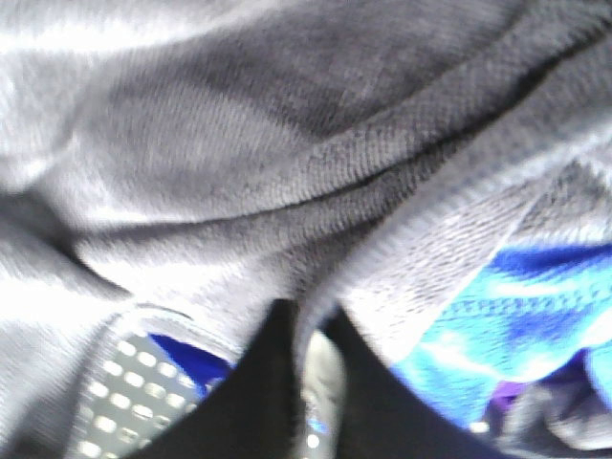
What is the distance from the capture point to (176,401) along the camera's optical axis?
20.6cm

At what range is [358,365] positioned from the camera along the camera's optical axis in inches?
3.34

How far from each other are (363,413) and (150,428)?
0.170 m

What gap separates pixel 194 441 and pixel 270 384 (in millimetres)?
19

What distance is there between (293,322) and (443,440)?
0.047 meters

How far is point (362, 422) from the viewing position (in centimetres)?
6.8

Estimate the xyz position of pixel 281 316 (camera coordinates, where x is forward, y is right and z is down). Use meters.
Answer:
(0.105, -0.005, 0.024)

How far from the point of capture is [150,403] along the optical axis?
8.03 inches

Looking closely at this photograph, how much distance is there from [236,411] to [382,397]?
23 millimetres

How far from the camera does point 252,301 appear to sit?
140 mm

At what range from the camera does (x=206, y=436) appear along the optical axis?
6.3 cm

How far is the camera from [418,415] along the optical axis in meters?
0.070

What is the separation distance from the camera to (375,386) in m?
0.078

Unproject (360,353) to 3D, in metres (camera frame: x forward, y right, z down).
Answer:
(0.089, 0.011, 0.027)

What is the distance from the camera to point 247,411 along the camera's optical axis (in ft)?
0.231

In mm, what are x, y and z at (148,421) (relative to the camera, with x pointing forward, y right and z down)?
(207, -68, 92)
